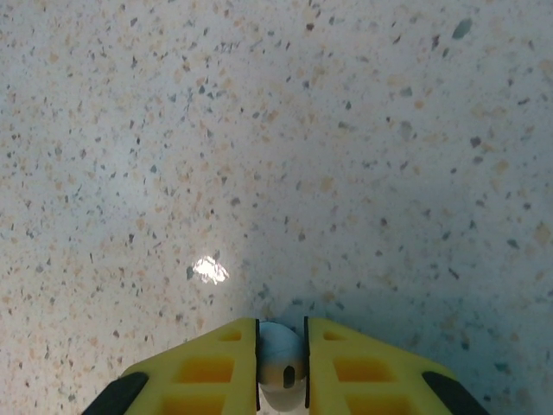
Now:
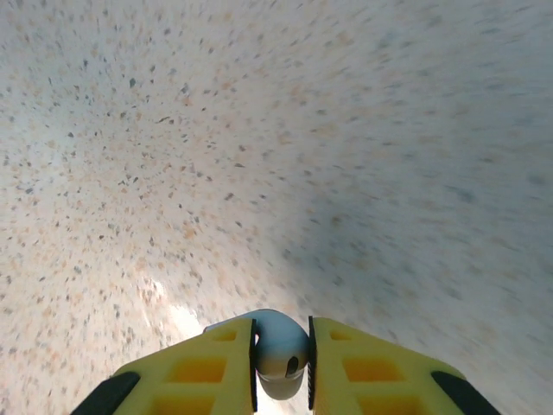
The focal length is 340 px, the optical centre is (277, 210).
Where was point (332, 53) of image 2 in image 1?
[521, 261]
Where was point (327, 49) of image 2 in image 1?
[510, 254]
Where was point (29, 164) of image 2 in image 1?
[71, 363]
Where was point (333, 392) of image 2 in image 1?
on the gripper
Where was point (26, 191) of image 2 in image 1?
[68, 398]
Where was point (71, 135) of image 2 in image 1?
[116, 334]
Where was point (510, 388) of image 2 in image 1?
out of view
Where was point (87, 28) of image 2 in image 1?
[132, 189]
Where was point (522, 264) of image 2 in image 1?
out of view
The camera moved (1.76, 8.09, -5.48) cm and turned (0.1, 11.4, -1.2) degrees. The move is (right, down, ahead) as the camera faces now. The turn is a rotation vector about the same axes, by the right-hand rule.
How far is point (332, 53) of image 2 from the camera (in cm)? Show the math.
Same point in image 1: (521, 261)
Lens distortion: small
Corrected for the turn = (521, 261) rotated by (-0.1, -11.4, 1.2) degrees = (429, 260)
Shift in y = 260 - 53 = 207 px
Pixels from centre = 260 - 210 = 50 px
Depth = (focal length * move down - pixels from centre * move ahead) / shift = (340 * 8.09 - 50 * (-5.48)) / 207 = (2750.6 - (-274)) / 207 = 3024.6 / 207 = 14.6 cm
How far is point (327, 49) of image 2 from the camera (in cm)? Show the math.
Same point in image 1: (510, 254)
Lens distortion: small
Corrected for the turn = (510, 254) rotated by (-0.1, -11.4, 1.2) degrees = (421, 254)
Shift in y = 254 - 49 = 205 px
Pixels from centre = 254 - 210 = 44 px
Depth = (focal length * move down - pixels from centre * move ahead) / shift = (340 * 8.09 - 44 * (-5.48)) / 205 = (2750.6 - (-241.12)) / 205 = 2991.72 / 205 = 14.6 cm
